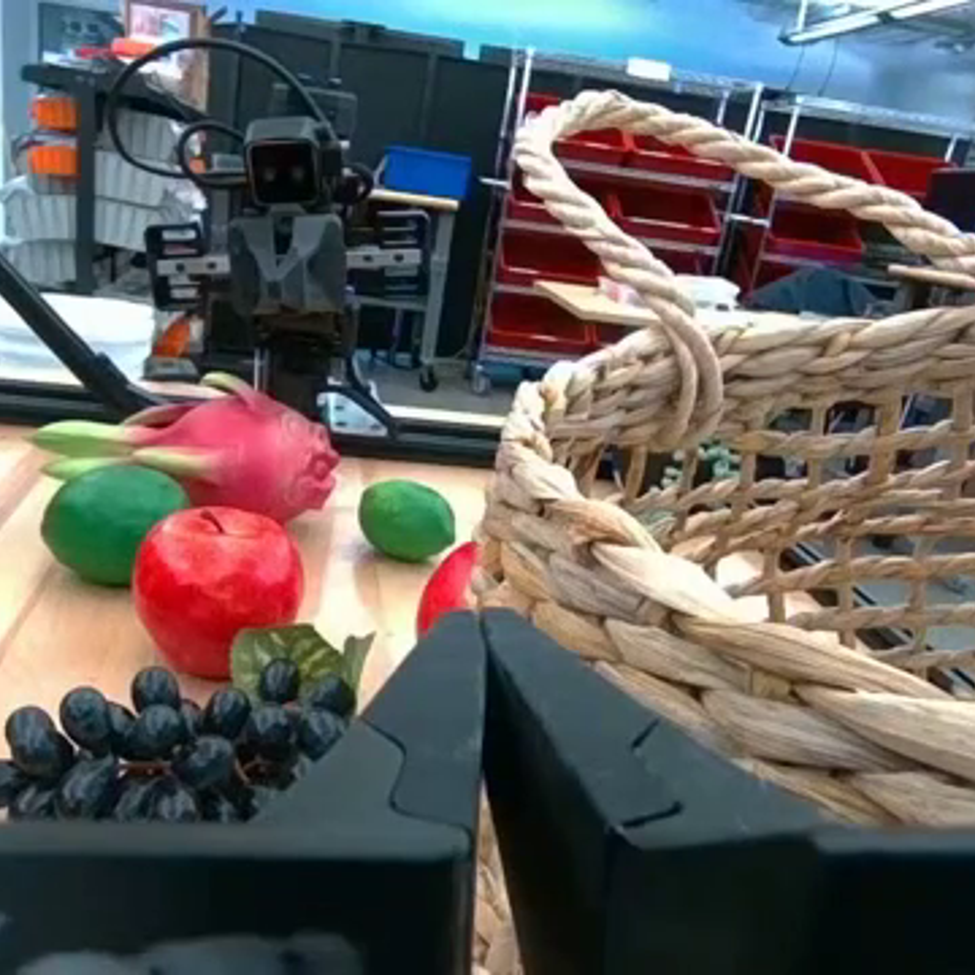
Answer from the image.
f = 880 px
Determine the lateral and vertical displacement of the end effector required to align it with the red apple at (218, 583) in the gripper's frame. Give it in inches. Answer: 3.4 left, 4.7 down
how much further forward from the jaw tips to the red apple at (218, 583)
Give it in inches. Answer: 10.0
